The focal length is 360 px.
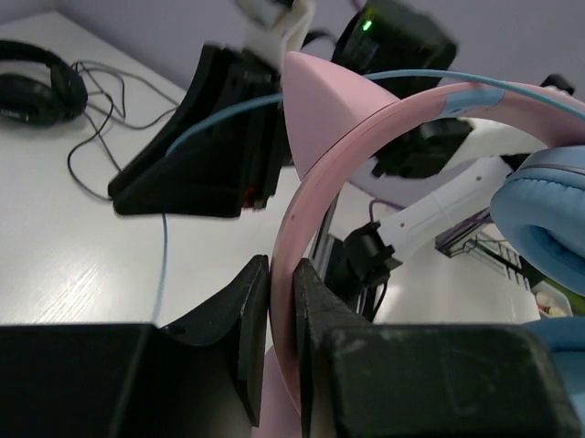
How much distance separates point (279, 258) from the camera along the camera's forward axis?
0.419ft

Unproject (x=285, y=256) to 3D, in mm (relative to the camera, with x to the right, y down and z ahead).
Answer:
(-3, 12, 127)

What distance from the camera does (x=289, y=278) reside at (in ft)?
0.417

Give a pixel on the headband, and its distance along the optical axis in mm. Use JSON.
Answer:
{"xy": [315, 182], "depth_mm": 128}

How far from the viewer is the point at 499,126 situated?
0.344 meters

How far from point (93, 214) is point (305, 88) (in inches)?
18.81

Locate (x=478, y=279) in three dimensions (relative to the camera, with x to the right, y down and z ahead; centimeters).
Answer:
(45.4, 13.8, 88.1)

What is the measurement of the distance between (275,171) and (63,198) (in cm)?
41.4

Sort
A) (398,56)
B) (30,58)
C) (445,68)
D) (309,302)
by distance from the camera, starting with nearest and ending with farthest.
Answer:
(309,302) < (398,56) < (445,68) < (30,58)

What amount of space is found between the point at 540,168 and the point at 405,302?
0.600 metres

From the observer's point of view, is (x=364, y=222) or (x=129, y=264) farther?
(x=364, y=222)

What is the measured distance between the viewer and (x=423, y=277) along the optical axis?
783 millimetres

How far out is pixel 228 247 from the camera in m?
0.592

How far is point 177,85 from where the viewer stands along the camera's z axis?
0.799 m

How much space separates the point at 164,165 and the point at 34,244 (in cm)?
35.4

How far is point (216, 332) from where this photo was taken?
0.237 feet

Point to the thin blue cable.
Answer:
(409, 73)

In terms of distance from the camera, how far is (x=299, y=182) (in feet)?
2.578

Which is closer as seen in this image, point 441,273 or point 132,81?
point 132,81
